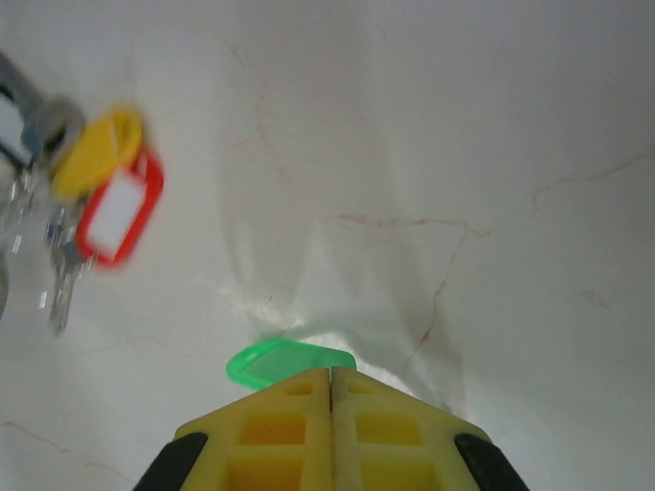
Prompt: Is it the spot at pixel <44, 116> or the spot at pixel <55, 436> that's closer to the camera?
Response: spot at pixel <44, 116>

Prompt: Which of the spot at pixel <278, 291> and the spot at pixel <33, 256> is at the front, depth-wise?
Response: spot at pixel <278, 291>

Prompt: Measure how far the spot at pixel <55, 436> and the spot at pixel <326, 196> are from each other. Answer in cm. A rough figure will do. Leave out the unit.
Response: 17

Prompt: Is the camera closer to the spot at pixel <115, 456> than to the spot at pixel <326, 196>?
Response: no

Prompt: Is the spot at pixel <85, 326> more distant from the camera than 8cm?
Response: yes

